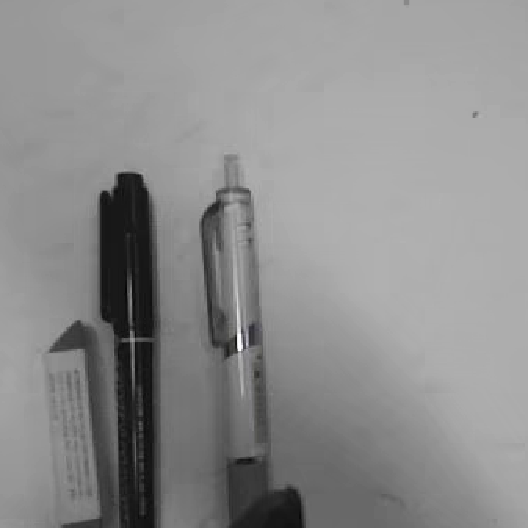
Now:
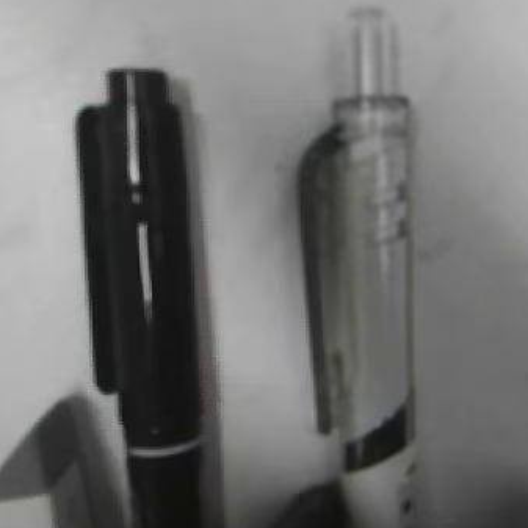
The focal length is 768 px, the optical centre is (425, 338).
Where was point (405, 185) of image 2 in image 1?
[249, 224]
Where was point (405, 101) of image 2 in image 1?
[248, 190]
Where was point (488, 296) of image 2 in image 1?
[293, 282]
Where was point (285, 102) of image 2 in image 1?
[194, 193]
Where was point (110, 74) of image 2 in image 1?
[118, 175]
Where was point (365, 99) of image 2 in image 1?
[230, 189]
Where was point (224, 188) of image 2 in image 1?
[165, 228]
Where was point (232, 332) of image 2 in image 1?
[167, 296]
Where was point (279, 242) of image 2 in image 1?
[191, 253]
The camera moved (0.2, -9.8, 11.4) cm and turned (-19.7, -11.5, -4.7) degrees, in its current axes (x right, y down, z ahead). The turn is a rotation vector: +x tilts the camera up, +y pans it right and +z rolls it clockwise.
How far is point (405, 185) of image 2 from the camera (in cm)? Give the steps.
In image 1: (249, 224)
Lens distortion: small
Without the rotation = (249, 224) rotated by (19.7, 11.5, 4.7) degrees = (418, -76)
Parallax in y = -76 - 185 = -261 px
Pixels from centre = -76 - 338 = -414 px
Depth = (focal length × move down - pixels from centre × move ahead) / parallax = (768 × (-9.8) - (-414) × 11.4) / (-261) = (-7526.4 - (-4719.6)) / (-261) = -2806.8 / (-261) = 10.8 cm
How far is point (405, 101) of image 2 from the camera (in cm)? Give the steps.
In image 1: (248, 190)
Lens distortion: small
Without the rotation = (248, 190) rotated by (19.7, 11.5, 4.7) degrees = (419, -118)
Parallax in y = -118 - 101 = -219 px
Pixels from centre = -118 - 338 = -456 px
Depth = (focal length × move down - pixels from centre × move ahead) / parallax = (768 × (-9.8) - (-456) × 11.4) / (-219) = (-7526.4 - (-5198.4)) / (-219) = -2328 / (-219) = 10.6 cm
